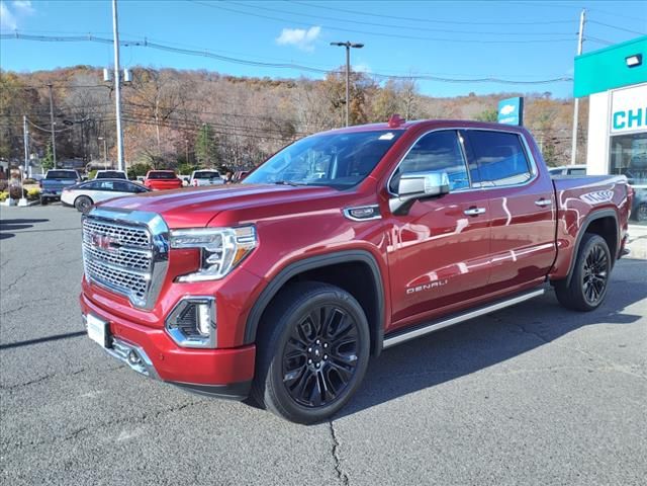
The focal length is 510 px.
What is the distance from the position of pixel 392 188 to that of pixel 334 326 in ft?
3.33

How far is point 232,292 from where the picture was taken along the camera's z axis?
2709 millimetres

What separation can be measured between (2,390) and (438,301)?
328 cm

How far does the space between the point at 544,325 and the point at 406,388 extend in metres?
2.26

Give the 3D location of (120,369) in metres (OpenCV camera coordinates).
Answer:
(-1.64, 1.02, 4.12)

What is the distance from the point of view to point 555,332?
4984mm

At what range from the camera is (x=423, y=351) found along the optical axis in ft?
14.7

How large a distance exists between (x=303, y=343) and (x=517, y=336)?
266cm

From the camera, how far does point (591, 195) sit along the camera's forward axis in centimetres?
532

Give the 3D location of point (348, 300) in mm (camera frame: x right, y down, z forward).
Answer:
(156, 360, 3205)

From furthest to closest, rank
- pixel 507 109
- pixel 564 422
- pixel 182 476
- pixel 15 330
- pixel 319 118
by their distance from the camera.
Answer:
pixel 319 118 > pixel 507 109 > pixel 15 330 > pixel 564 422 > pixel 182 476

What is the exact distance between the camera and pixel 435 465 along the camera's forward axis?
107 inches

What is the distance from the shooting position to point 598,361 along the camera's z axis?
4.21 meters

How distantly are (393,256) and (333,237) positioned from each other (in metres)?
0.53

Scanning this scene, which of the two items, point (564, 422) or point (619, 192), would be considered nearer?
point (564, 422)

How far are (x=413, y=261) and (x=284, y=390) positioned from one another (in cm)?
126

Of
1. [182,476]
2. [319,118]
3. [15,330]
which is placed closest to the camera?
[182,476]

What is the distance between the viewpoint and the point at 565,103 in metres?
63.8

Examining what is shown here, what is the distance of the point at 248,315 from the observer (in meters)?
2.78

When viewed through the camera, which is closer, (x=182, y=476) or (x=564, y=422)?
(x=182, y=476)

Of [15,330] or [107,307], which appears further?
[15,330]

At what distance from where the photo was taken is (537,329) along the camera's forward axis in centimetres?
509

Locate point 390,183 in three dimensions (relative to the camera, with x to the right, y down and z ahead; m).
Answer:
(0.46, -0.40, 3.47)
